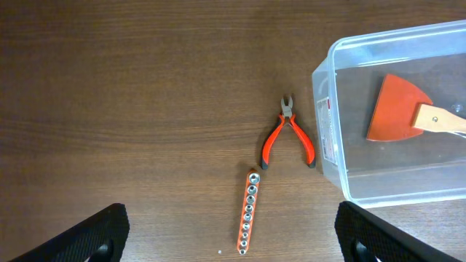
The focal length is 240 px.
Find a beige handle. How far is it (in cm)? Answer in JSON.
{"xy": [435, 120], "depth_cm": 33.7}
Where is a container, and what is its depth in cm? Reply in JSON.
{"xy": [408, 171], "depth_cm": 35.0}
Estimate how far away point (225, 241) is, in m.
0.357
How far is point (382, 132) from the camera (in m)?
0.348
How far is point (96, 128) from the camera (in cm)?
36.1
